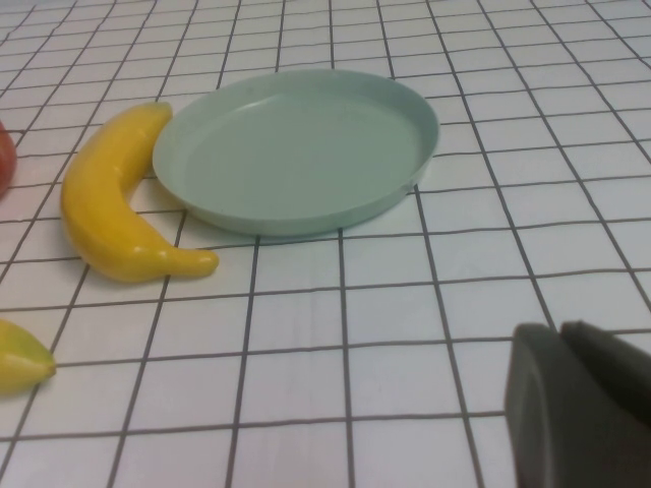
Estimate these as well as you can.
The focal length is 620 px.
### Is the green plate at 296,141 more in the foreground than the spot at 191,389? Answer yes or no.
no

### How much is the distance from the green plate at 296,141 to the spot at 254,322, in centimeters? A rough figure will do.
17 cm

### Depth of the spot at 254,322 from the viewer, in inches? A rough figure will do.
12 in

